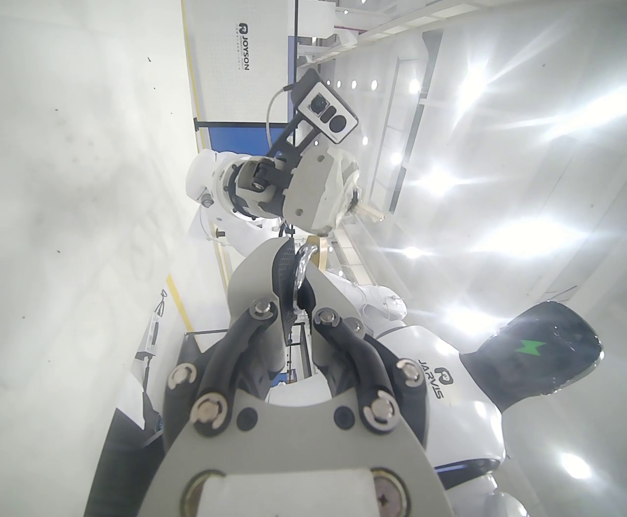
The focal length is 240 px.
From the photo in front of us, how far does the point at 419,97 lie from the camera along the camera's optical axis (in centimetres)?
406.3

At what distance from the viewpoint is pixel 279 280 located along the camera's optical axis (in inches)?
4.24

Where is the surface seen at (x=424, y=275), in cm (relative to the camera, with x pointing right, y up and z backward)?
(231.4, -32.6, -446.4)

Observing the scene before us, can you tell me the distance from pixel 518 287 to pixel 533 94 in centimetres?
247.2

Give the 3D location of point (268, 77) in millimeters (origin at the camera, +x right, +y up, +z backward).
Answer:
(-392, 1968, -2464)

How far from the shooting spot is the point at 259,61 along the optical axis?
2.36 metres

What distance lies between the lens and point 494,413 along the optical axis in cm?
43.0

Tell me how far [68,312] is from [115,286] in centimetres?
7.3

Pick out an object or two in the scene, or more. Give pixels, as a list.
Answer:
- key (369, 212)

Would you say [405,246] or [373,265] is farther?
[373,265]

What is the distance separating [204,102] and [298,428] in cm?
326.9

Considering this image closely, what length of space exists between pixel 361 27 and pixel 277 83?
13.331 feet

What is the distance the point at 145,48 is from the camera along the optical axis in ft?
1.02

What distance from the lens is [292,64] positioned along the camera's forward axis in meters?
2.42

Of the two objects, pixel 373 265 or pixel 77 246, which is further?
pixel 373 265

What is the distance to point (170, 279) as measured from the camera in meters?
1.98

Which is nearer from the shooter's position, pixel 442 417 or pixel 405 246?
pixel 442 417

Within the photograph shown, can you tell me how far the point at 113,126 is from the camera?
0.801 feet
